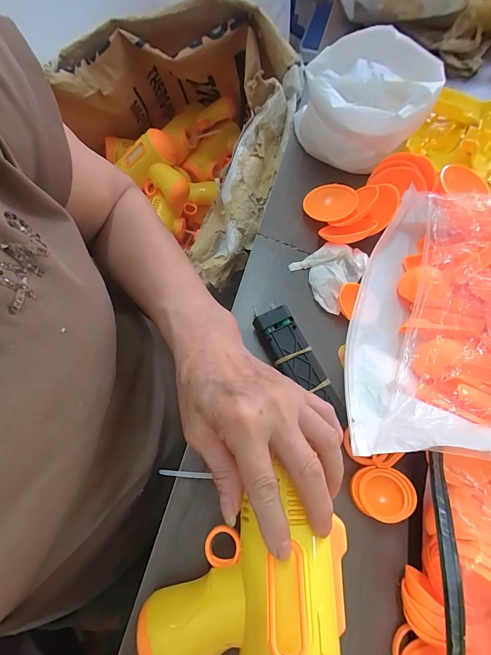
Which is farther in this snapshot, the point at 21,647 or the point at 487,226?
the point at 21,647

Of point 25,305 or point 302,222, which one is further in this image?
point 302,222

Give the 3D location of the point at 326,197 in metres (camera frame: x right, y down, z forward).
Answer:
(0.088, -0.141, 0.339)

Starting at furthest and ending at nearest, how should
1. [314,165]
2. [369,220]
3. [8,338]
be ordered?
[314,165] > [369,220] > [8,338]

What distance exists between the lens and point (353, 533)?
0.789 feet

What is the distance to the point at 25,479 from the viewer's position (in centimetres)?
15.4

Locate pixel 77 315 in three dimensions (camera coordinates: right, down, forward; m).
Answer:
(-0.097, -0.007, 0.181)

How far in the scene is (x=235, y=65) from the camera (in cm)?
48.4

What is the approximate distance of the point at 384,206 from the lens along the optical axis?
306mm

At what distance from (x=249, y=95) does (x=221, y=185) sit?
0.509 feet

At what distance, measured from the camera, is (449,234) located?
251 mm

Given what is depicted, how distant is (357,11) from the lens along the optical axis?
45.8 centimetres

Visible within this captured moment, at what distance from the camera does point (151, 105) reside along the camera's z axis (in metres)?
0.555

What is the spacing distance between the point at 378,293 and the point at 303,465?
0.631ft

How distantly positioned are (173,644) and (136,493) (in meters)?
0.097

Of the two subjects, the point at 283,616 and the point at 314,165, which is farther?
the point at 314,165

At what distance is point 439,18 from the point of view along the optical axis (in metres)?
0.439

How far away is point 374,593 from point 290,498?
0.113 m

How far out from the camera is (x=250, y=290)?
1.026ft

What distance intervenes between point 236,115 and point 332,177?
339mm

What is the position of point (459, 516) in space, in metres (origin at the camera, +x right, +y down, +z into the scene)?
(0.145, 0.128, 0.212)

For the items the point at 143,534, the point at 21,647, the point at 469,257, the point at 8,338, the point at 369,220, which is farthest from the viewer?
the point at 21,647

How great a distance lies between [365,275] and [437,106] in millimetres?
272
